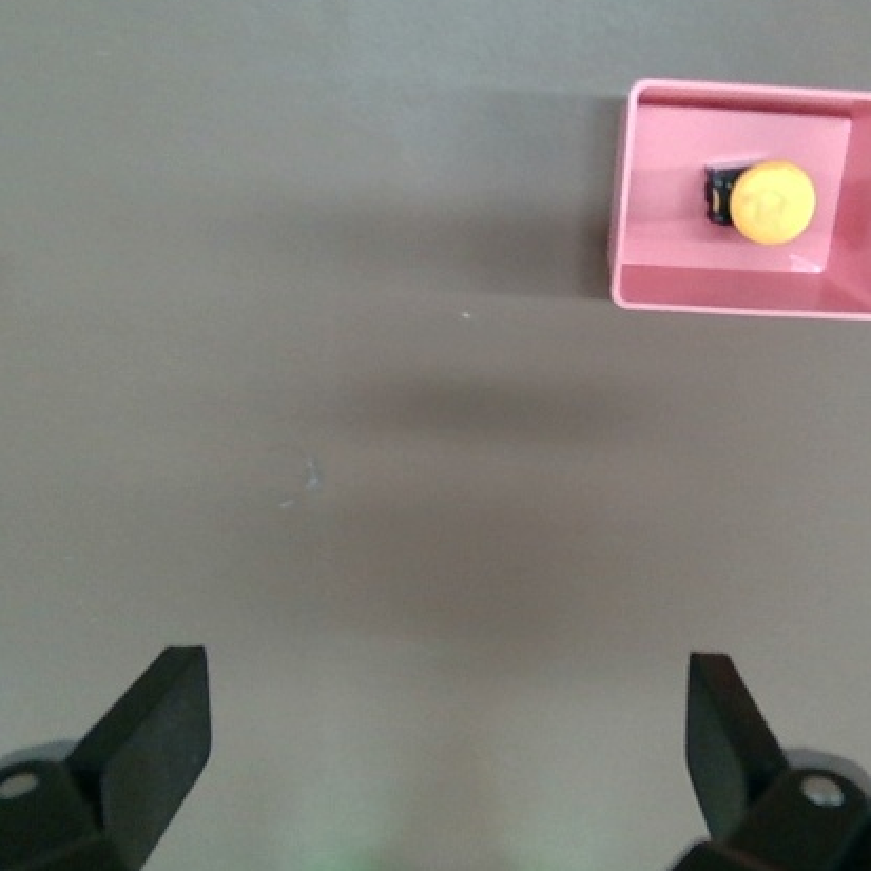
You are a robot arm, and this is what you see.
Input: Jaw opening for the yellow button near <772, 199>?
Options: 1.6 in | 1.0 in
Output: 1.6 in
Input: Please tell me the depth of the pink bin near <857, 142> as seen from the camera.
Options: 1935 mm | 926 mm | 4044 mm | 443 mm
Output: 443 mm
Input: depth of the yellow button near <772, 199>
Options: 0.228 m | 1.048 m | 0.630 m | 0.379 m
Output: 0.379 m
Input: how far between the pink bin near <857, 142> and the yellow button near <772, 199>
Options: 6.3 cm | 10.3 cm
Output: 10.3 cm
